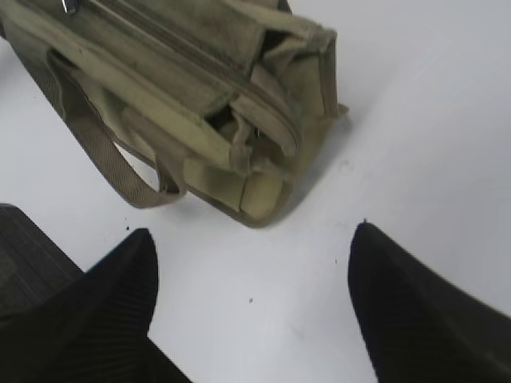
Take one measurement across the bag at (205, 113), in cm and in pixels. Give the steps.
True size ≈ 28.2 cm
Endpoints: (57, 113), (346, 113)
Size in pixels = 346 - 57 = 289 px
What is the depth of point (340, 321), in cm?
35.7
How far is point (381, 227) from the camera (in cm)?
38.1
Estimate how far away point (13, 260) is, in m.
0.44
